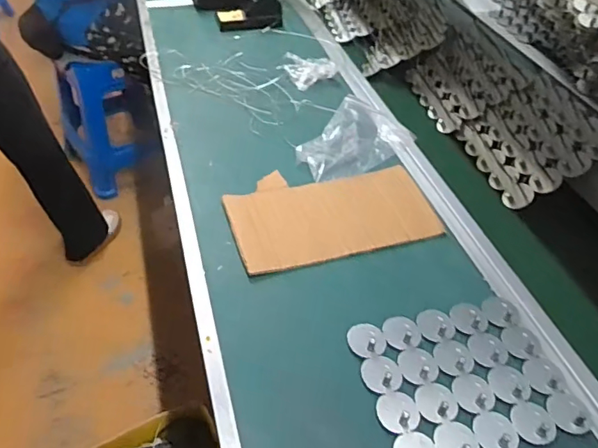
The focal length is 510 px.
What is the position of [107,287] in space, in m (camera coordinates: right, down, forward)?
(-0.618, 0.205, 1.626)

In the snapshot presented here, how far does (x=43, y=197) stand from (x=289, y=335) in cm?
109.6

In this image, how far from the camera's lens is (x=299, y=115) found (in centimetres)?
95.6

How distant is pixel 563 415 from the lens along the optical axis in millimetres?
545

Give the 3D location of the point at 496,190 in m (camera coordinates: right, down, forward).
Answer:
(0.322, -0.054, 0.833)

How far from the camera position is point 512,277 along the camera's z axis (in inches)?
27.05

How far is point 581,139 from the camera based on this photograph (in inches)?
31.06

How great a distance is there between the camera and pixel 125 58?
1652 millimetres

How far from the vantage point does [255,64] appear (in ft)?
3.512

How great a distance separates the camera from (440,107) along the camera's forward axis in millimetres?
983

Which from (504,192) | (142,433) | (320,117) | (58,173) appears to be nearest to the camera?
(504,192)

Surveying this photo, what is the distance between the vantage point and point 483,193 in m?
0.843

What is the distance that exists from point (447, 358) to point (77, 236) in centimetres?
133.7

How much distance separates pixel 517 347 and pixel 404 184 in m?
0.298

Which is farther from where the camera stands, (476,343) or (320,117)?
(320,117)

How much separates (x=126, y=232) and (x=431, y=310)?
137.1 cm

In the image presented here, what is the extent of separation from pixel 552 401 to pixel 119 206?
1684 mm

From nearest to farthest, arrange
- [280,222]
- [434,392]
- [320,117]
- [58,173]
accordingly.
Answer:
1. [434,392]
2. [280,222]
3. [320,117]
4. [58,173]

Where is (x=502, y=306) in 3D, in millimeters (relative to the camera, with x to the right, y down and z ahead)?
(260, 105, 653)

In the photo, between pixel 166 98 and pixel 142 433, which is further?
pixel 142 433

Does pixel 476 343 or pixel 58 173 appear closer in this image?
pixel 476 343

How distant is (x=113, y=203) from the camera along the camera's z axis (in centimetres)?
191.8

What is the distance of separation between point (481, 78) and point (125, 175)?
1.433 m
